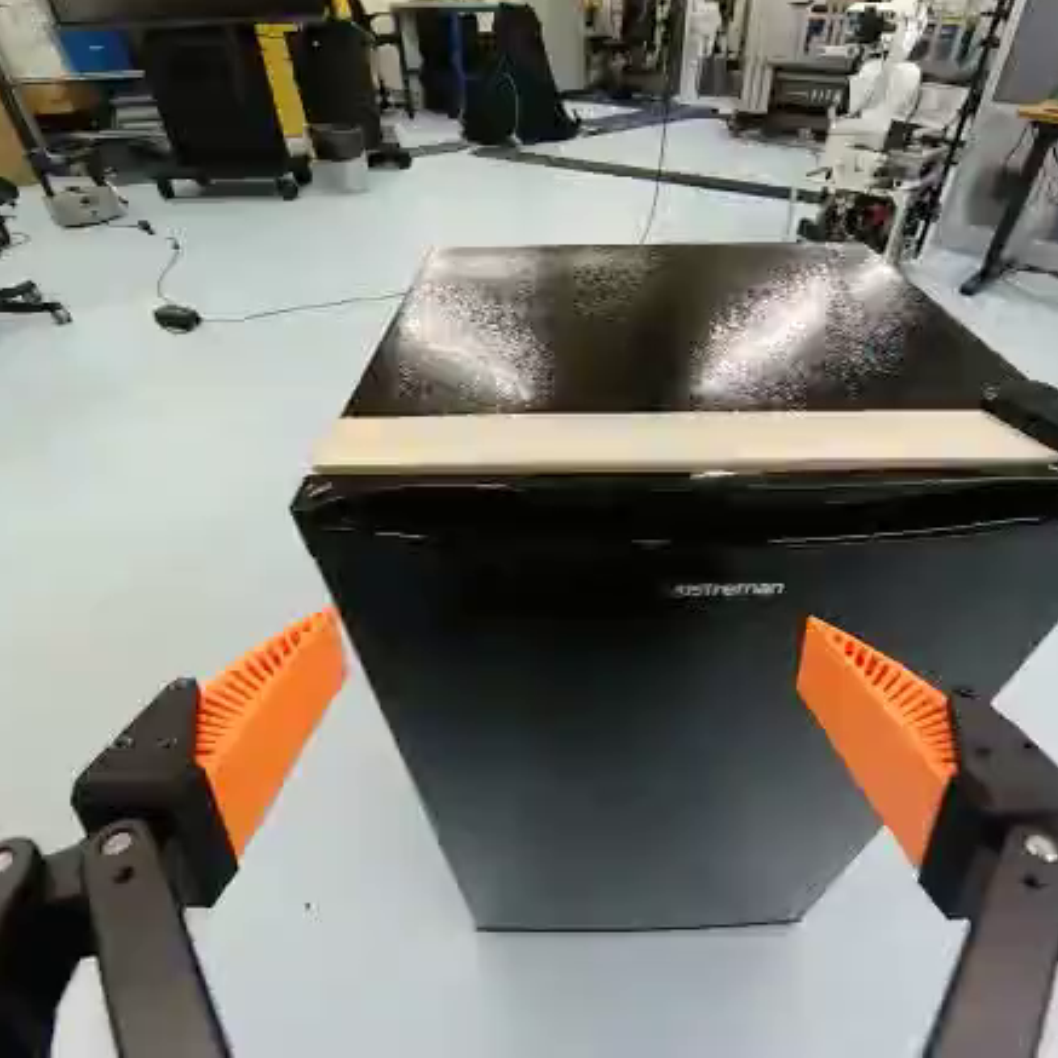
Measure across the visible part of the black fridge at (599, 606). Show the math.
Actual span ≈ 67.9 cm
Opposite edges: (426, 804), (893, 270)
Apparent span = √((893 - 426)² + (804 - 270)²) = 709 px
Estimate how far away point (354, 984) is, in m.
0.77
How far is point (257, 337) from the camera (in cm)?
227.5
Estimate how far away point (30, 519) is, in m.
1.47
